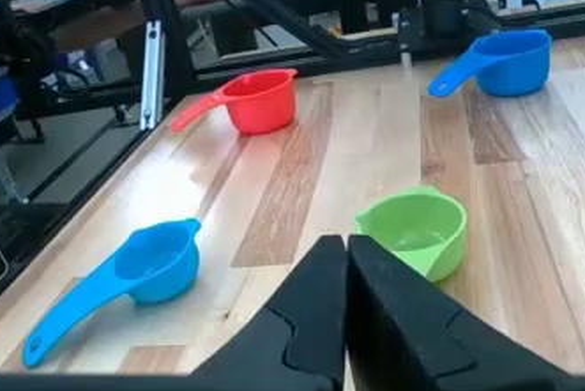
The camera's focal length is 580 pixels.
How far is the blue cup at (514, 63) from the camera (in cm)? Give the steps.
Real span: about 10.0 cm
Edges: (451, 63), (550, 63)
Span in pixels = 550 - 451 = 99 px
Depth = focal length * real span / span in pixels = 580 * 10.0 / 99 = 58.6 cm
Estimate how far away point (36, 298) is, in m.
0.43
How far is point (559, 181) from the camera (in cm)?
41.8
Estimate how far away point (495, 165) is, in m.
0.46
